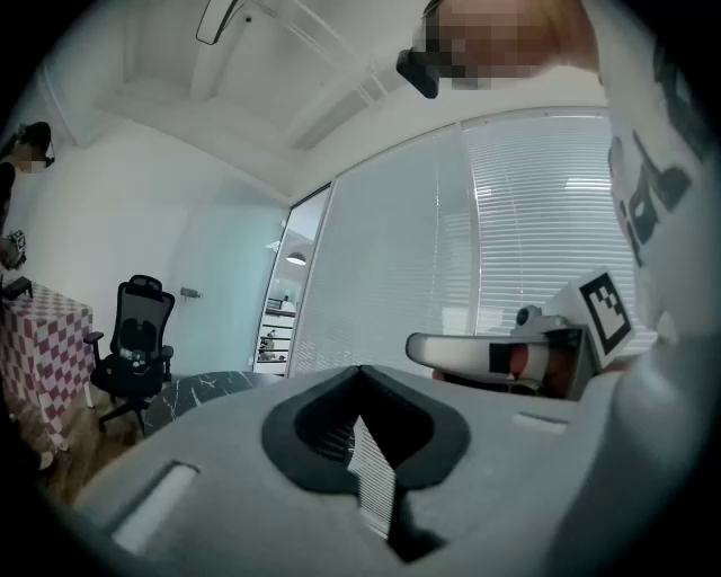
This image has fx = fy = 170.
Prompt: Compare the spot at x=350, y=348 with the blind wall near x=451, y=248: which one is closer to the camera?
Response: the blind wall near x=451, y=248

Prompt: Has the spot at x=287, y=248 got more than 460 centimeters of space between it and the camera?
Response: no

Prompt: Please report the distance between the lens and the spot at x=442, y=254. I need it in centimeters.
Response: 68.9 centimeters

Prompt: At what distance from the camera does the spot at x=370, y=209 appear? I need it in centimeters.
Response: 104.7 centimeters

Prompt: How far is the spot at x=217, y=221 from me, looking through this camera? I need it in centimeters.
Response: 143.5 centimeters

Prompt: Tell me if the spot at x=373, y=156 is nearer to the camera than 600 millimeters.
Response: no

